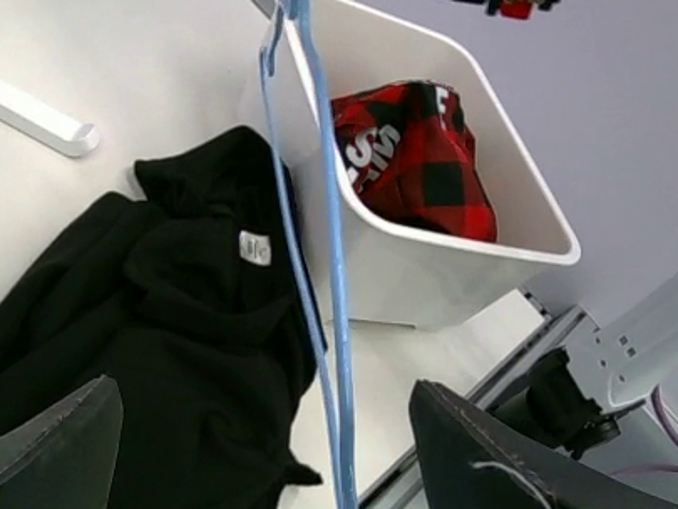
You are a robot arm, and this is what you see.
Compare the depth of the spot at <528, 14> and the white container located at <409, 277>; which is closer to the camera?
the spot at <528, 14>

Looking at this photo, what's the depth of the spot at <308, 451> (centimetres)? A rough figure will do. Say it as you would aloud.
fifty-five centimetres

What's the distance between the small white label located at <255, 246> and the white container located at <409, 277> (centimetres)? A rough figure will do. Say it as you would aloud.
fourteen centimetres

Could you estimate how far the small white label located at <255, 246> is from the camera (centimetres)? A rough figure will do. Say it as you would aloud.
fifty-eight centimetres

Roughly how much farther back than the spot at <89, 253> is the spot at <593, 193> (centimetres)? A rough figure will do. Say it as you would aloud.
thirty-nine centimetres

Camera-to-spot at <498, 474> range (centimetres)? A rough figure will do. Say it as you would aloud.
nine centimetres

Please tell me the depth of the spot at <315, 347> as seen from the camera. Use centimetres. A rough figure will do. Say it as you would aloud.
fifty-four centimetres

